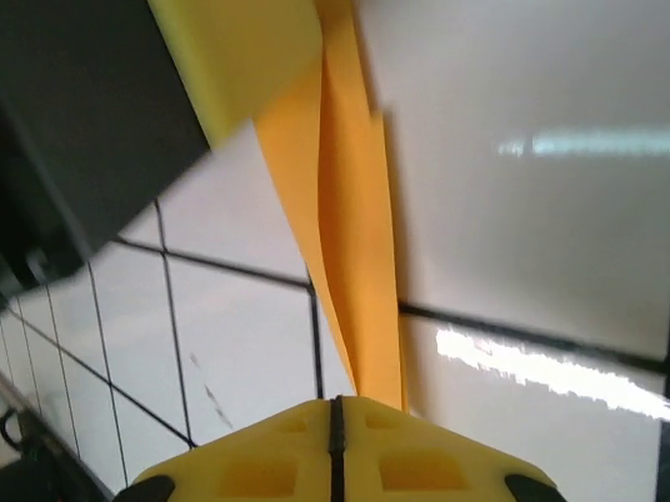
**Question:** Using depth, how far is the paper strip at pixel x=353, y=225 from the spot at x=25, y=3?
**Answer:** around 3.5 inches

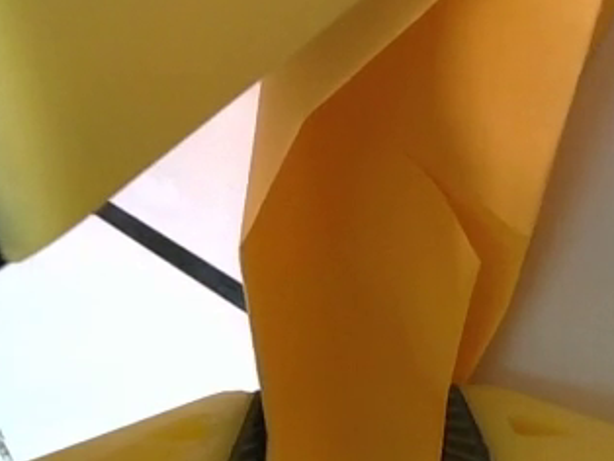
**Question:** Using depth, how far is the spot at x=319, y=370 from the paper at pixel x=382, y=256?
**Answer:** around 0.7 inches

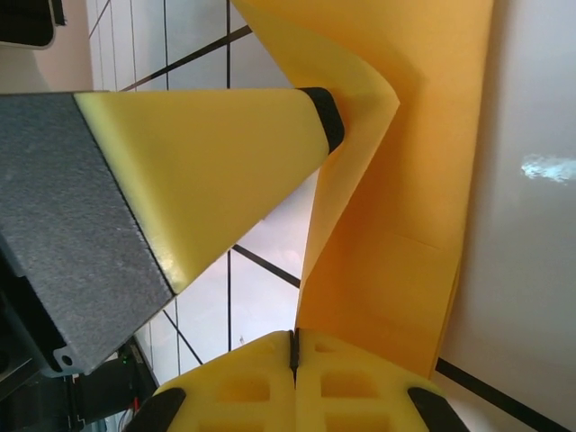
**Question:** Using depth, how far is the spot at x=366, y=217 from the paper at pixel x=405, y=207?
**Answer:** around 0.5 inches

